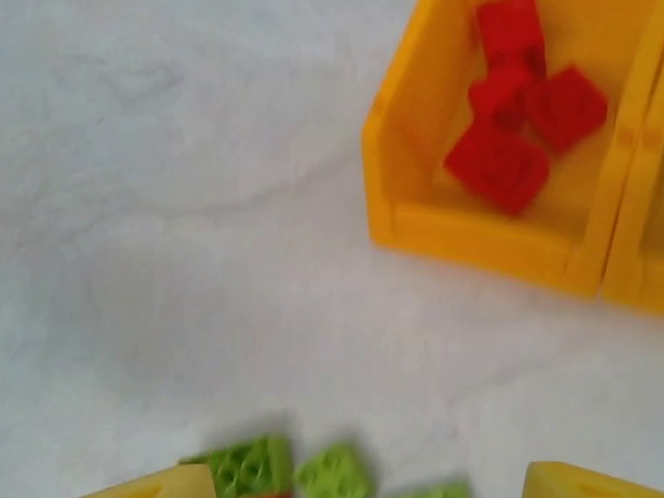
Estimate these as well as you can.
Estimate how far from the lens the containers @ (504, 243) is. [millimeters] That's 261 millimeters.
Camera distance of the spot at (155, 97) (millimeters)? I'd estimate 471 millimeters.
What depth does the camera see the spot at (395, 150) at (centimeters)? It's about 28.6 centimeters away.
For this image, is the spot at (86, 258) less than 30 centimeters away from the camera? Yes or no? No
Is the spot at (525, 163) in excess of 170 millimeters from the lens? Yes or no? Yes
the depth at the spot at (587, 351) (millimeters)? 267 millimeters from the camera.
